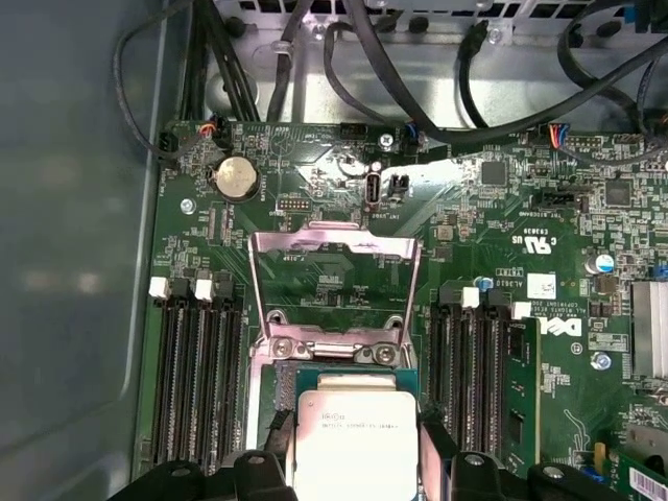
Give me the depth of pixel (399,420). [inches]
5.8 inches
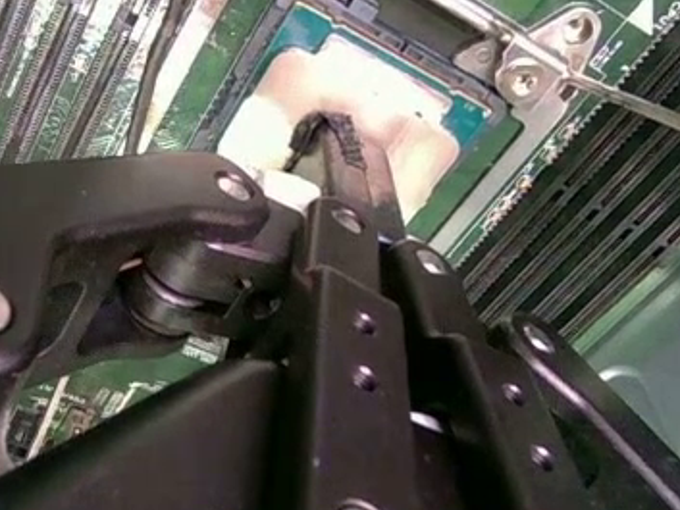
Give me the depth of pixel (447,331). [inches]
4.4 inches
